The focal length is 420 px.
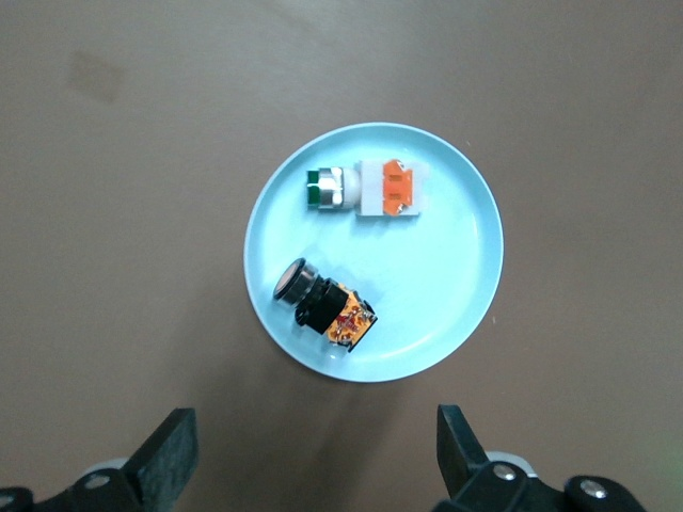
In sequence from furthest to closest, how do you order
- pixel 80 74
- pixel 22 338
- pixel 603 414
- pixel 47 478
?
pixel 603 414, pixel 47 478, pixel 22 338, pixel 80 74

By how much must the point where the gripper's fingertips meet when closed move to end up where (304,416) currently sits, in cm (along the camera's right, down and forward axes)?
(-2.1, 5.9, 15.6)

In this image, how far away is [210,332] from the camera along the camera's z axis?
29.7cm

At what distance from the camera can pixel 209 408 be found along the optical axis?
1.008 feet

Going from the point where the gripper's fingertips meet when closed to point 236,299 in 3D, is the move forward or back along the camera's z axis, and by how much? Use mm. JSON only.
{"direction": "forward", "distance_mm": 131}

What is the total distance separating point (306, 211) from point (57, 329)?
0.620 ft

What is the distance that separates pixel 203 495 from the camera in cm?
32.0

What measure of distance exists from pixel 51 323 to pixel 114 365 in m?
0.050

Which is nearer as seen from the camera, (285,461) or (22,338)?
(22,338)

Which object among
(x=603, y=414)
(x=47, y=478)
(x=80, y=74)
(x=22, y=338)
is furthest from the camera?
(x=603, y=414)

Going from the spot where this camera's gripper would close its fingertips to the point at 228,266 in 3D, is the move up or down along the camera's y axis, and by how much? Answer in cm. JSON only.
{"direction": "up", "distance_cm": 5.8}

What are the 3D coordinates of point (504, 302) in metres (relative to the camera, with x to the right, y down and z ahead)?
(0.126, 0.033, 0.327)

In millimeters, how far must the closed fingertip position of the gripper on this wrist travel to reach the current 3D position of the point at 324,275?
145

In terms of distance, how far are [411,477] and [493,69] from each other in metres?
0.326

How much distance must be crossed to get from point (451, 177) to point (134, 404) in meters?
0.283

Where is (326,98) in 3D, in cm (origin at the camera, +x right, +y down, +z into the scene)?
(-1.3, -11.0, 27.9)

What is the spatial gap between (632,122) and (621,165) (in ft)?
0.109

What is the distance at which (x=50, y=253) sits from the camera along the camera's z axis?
0.271m

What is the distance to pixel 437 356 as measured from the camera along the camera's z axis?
314 millimetres

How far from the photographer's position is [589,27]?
296mm

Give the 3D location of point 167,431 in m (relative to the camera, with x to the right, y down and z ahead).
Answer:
(-0.056, 0.054, 0.130)

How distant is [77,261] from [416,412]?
273mm

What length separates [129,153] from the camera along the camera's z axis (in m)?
0.267

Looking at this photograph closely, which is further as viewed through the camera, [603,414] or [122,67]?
[603,414]

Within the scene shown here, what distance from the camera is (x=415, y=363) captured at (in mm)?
316

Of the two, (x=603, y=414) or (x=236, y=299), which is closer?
(x=236, y=299)

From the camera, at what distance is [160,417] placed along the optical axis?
303 millimetres
